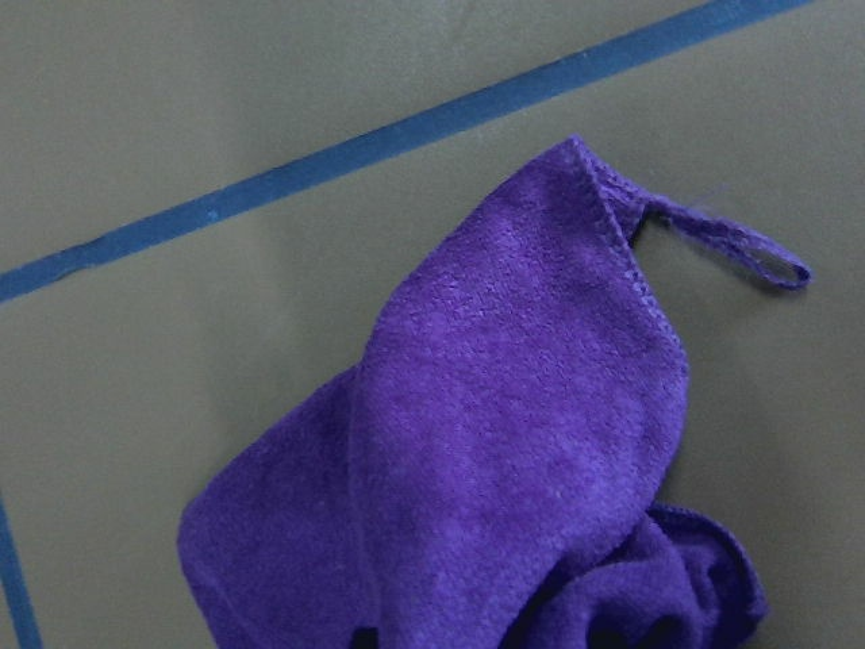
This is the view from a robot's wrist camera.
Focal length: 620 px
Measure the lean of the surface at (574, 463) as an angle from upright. 45 degrees
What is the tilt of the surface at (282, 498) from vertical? 86 degrees
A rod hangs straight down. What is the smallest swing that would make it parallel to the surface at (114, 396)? 90 degrees
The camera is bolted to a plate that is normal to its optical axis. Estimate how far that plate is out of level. 10 degrees
